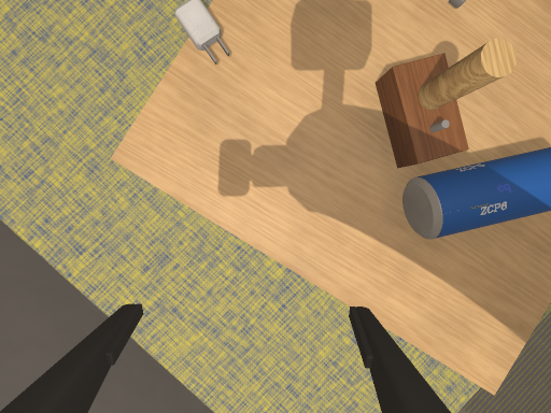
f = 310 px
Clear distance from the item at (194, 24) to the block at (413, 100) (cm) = 13.1
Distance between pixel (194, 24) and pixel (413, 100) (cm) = 18.7
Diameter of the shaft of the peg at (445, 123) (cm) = 0.6
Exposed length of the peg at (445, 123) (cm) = 1.6
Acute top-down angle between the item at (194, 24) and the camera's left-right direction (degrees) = 55
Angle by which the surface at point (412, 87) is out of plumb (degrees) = 89
